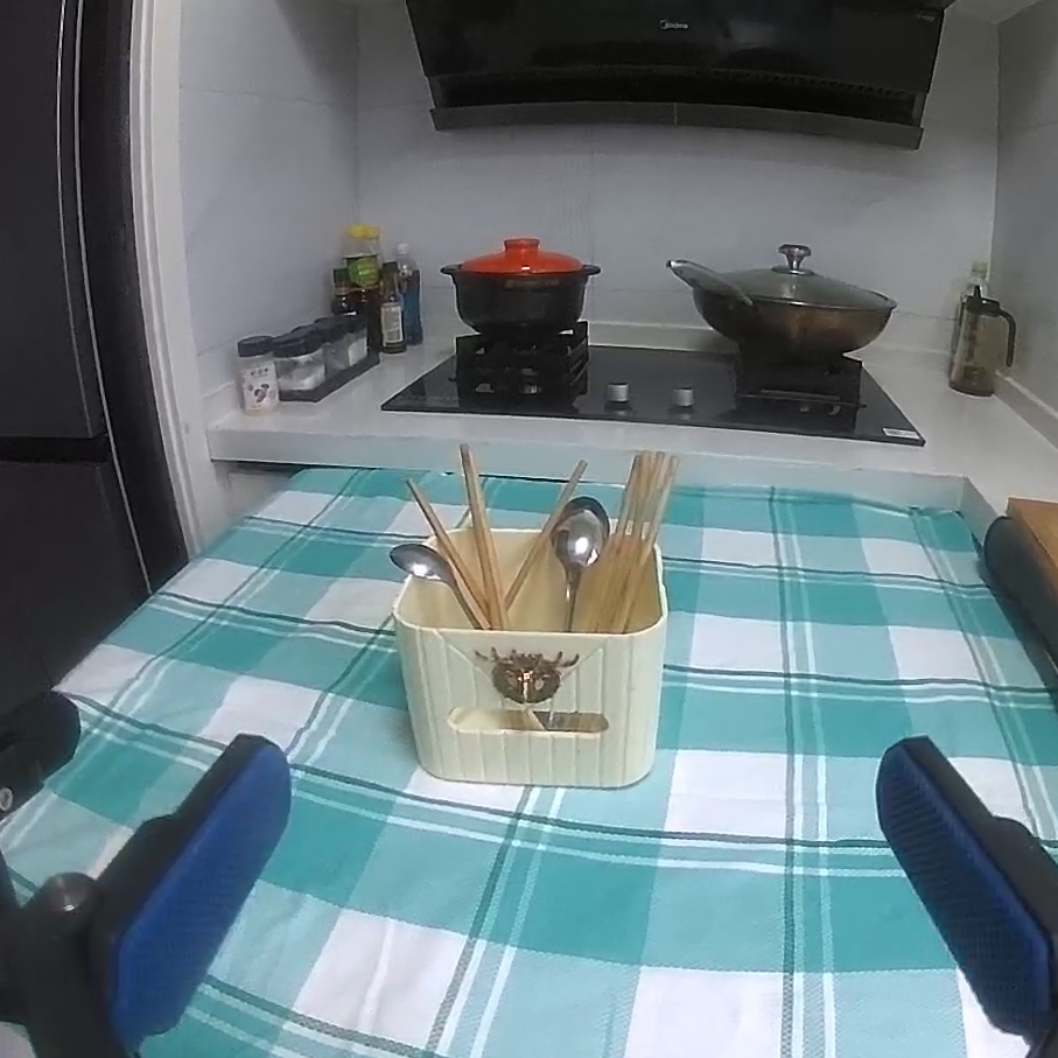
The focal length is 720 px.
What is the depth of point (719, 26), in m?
0.902
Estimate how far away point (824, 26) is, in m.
0.864
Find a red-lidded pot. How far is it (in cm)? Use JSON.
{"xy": [531, 291], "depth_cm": 99.2}
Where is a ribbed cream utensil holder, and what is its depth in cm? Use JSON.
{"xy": [595, 691], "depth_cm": 39.8}
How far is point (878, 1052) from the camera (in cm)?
25.6
